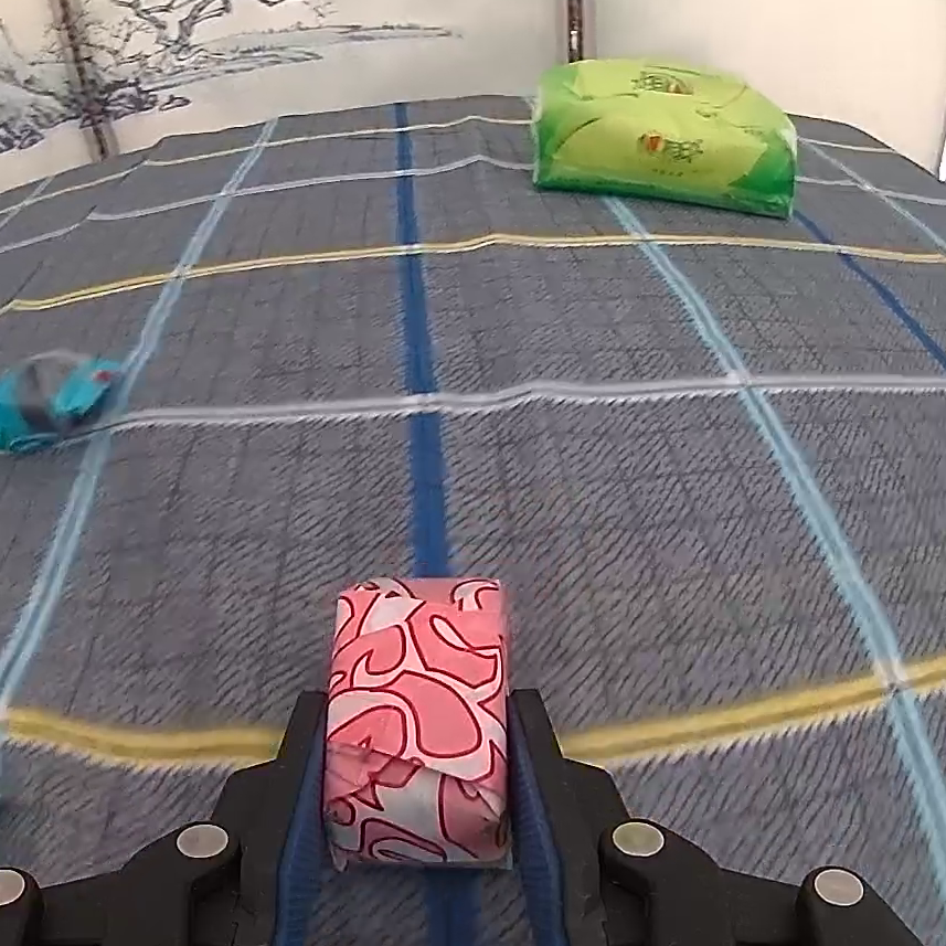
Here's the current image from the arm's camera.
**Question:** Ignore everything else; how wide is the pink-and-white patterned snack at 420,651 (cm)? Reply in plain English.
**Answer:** The pink-and-white patterned snack at 420,651 is approximately 2.9 centimetres in width.

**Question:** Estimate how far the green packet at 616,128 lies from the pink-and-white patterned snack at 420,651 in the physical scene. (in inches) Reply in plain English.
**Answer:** In the real scene, the pink-and-white patterned snack at 420,651 and the green packet at 616,128 are separated by 11.1 inches, point to point.

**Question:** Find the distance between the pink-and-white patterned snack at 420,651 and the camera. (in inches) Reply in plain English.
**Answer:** The distance from the camera to the pink-and-white patterned snack at 420,651 is 4.6 inches.

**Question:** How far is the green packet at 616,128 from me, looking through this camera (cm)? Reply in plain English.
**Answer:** From the lens, the green packet at 616,128 is about 27.3 centimetres away.

